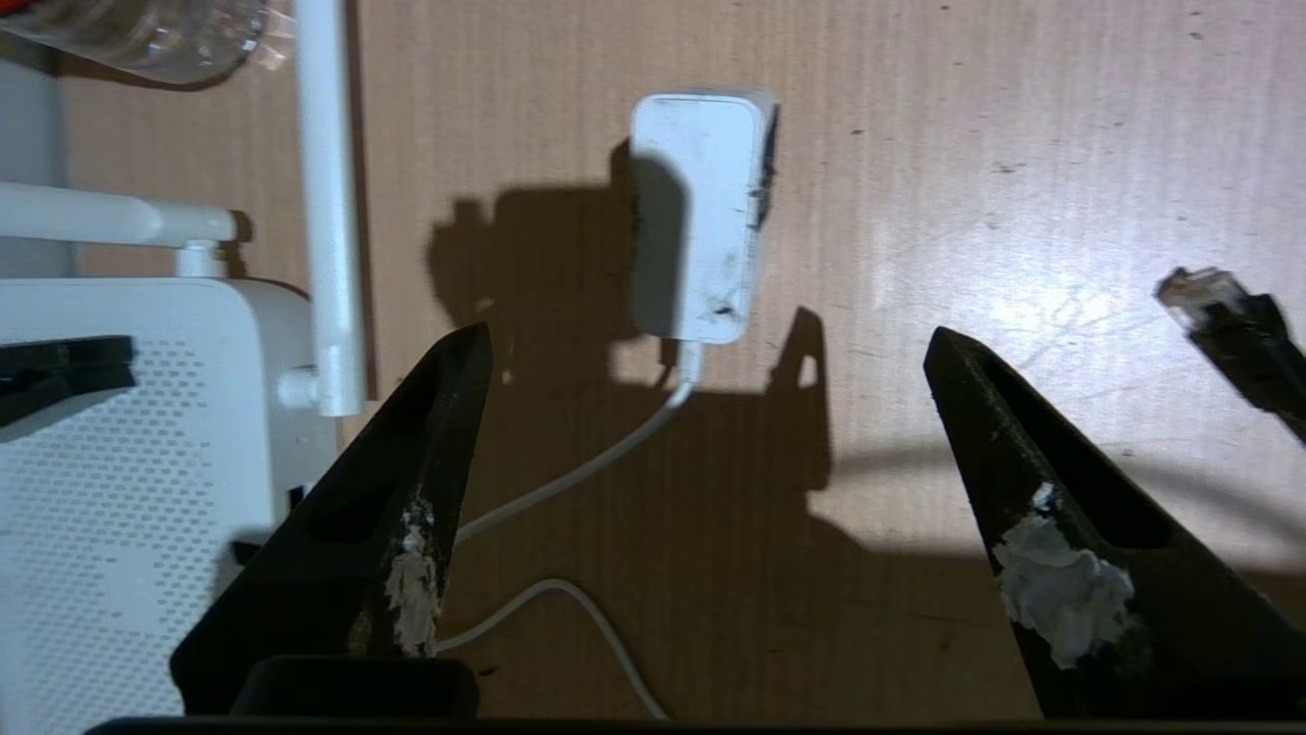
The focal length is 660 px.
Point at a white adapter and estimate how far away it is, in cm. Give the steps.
Pixel: (700, 129)
Endpoints: (688, 341), (706, 90)
Apparent size = sqrt((706 - 688)**2 + (341 - 90)**2) = 252 px
Physical size ~ 5.8 cm
Depth = focal length * physical size / apparent size = 660 * 5.8 / 252 = 15.2 cm
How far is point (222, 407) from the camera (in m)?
0.229
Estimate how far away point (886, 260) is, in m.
0.208
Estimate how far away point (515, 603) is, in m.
0.246
